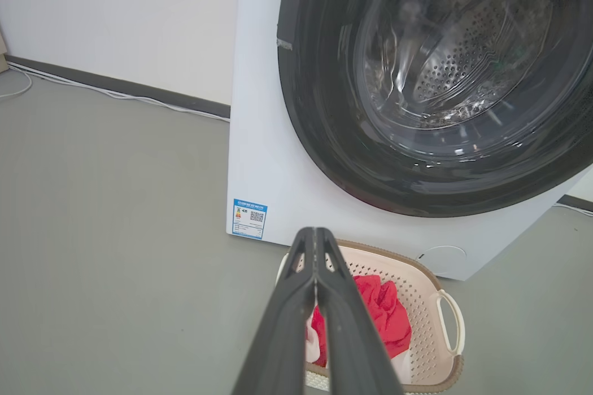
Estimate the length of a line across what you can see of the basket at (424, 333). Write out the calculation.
Real span: about 22.9 cm
Endpoints: (386, 251), (449, 387)
Span in the image = sqrt((449 - 386)^2 + (387 - 251)^2) = 150 px
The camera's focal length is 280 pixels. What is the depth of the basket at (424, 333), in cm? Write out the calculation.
Distance = focal length * real span / span in the image = 280 * 22.9 / 150 = 42.7 cm
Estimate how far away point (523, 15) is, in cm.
34.3
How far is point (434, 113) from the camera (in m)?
0.433
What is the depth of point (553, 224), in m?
1.102
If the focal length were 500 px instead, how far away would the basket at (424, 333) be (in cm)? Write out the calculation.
Distance = focal length * real span / span in the image = 500 * 22.9 / 150 = 76.3 cm
